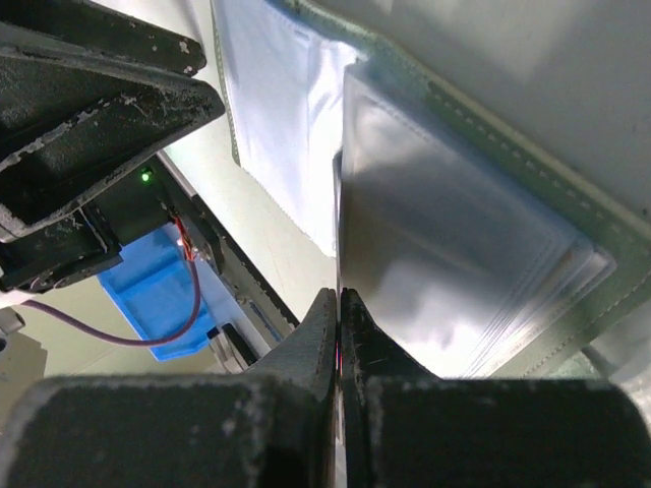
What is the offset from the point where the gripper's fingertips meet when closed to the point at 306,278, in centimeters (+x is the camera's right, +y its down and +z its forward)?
(-1.5, 0.1, 9.6)

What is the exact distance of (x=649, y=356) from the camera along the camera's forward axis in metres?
0.087

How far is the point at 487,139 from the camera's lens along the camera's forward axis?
8.6 cm

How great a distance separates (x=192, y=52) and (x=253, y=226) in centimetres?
11.3

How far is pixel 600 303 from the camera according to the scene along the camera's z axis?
83 millimetres

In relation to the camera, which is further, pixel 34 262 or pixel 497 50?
pixel 34 262

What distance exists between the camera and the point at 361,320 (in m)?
0.110

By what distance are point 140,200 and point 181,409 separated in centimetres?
41.1

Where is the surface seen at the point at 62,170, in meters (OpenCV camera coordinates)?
(-0.092, -0.026, 0.156)

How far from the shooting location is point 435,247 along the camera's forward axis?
108 mm

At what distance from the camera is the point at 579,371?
3.93 inches

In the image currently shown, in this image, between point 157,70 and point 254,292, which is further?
point 254,292

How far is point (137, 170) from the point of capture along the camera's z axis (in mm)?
412

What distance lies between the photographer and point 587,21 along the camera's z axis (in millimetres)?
65

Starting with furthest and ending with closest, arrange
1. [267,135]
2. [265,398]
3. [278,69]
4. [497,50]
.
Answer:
[267,135], [278,69], [497,50], [265,398]

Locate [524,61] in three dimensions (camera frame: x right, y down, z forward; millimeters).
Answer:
(36, -33, 77)

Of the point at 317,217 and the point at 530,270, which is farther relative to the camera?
the point at 317,217

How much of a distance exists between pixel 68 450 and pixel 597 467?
0.037 m

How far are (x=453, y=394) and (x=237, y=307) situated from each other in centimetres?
48.4

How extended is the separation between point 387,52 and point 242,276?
29.8 cm

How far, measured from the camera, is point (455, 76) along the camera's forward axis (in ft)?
0.297

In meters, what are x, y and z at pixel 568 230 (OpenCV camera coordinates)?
(0.044, -0.002, 0.076)

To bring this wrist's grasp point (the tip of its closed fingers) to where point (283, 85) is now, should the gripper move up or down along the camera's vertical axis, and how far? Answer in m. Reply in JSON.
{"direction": "up", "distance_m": 0.067}

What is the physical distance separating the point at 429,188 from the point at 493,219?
0.017 metres

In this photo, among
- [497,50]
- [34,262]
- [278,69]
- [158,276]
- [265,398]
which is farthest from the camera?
[158,276]

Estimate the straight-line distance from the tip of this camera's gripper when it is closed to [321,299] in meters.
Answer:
0.020

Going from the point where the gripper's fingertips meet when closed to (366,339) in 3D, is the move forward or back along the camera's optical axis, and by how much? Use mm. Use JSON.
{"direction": "back", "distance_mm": 53}
